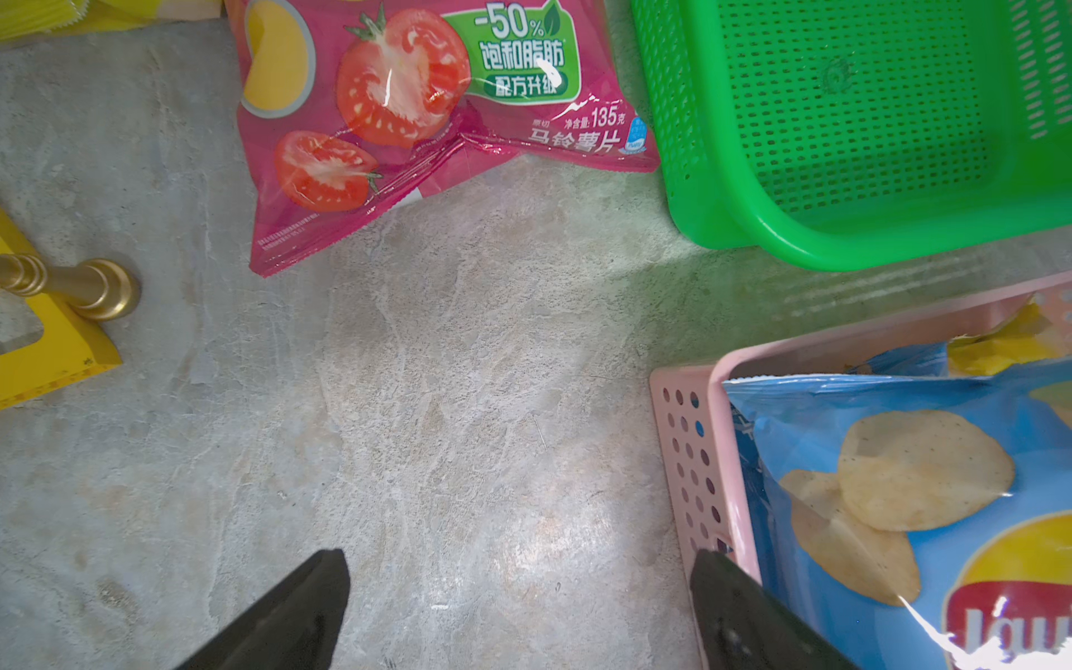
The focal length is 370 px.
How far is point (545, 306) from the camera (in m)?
0.24
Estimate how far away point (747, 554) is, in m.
0.17
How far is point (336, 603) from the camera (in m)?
0.09
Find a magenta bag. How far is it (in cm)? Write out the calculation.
Position in the image: (396, 96)
Opposite edges: (242, 138), (627, 103)
Size in pixels = √((627 − 242)² + (138 − 103)²) = 387 px
True size ≈ 16.6 cm
Depth = focal length × true size ÷ size in pixels = 370 × 16.6 ÷ 387 = 15.9 cm
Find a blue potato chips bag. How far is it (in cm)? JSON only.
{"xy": [917, 515], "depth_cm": 13.6}
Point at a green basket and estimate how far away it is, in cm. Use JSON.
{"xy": [865, 131], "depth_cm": 28.7}
